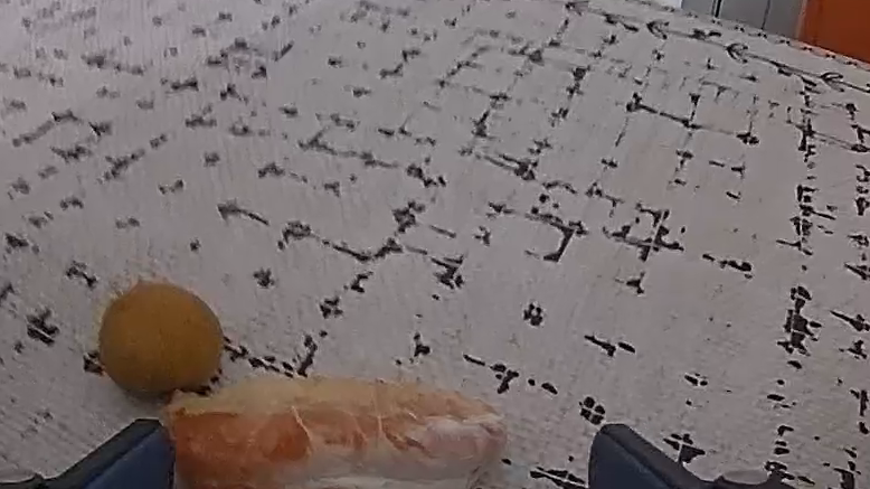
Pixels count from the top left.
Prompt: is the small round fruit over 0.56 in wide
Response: Yes.

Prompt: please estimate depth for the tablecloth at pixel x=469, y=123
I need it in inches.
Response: 10.9 in.

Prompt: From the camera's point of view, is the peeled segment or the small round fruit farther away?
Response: The small round fruit.

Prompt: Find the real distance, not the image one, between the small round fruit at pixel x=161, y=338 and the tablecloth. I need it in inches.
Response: 5.5 in.

